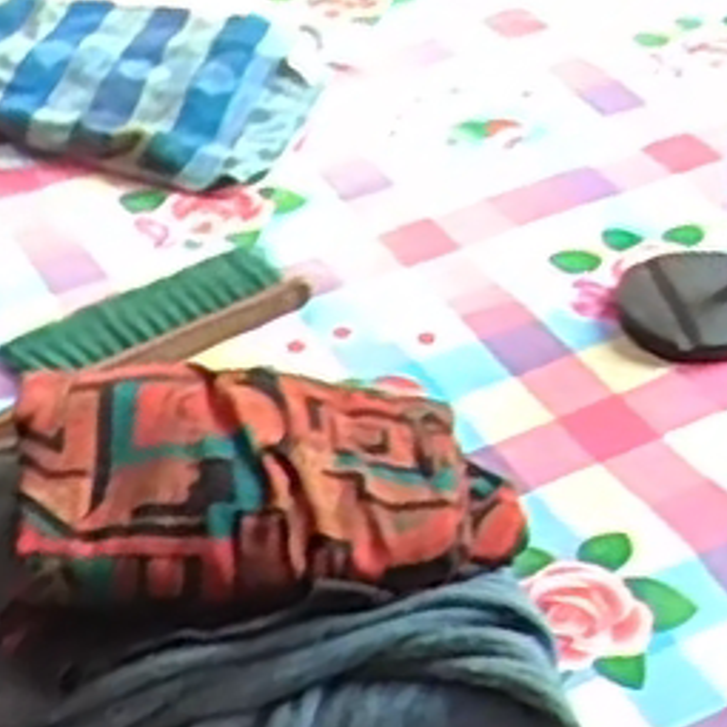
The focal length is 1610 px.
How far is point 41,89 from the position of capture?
1.328m

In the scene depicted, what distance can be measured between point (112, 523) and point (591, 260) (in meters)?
0.477

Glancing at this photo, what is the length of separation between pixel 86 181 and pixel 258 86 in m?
0.169

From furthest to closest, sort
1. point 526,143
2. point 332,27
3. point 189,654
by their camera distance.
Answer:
point 332,27 → point 526,143 → point 189,654

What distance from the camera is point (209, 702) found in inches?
32.42

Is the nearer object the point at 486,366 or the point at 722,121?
the point at 486,366

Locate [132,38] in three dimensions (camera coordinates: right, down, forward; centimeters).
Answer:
(-19.6, -27.5, 137.2)

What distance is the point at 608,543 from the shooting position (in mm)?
958

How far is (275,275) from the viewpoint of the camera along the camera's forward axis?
1.172 meters

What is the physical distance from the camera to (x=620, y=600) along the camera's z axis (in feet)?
3.016

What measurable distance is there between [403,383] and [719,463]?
0.210m

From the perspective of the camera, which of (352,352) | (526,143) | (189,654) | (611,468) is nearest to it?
(189,654)

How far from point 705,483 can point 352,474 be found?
249 mm

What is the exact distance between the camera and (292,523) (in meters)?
0.845

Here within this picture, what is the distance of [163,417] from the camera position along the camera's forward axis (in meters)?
0.879

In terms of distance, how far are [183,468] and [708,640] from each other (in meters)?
0.310

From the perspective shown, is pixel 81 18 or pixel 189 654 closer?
pixel 189 654

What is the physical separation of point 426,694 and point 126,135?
622 millimetres

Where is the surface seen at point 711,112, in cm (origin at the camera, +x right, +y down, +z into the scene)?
(28.0, -20.1, 132.7)

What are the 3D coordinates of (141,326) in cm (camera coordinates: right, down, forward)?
(-15.5, -2.6, 112.0)

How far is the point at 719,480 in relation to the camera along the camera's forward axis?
3.295 feet

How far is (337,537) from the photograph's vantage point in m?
0.846

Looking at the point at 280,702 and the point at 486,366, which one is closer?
the point at 280,702
